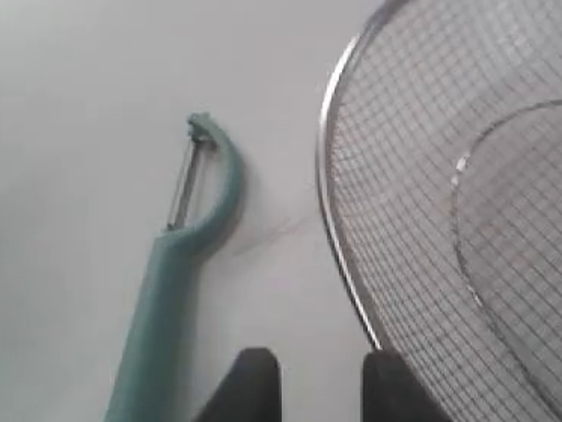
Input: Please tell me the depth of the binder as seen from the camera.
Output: No binder in view, so I can't say.
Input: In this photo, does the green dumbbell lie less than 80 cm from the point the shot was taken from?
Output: I can't spot any green dumbbell.
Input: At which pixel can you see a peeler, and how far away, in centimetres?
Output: (172,317), 33.8 cm
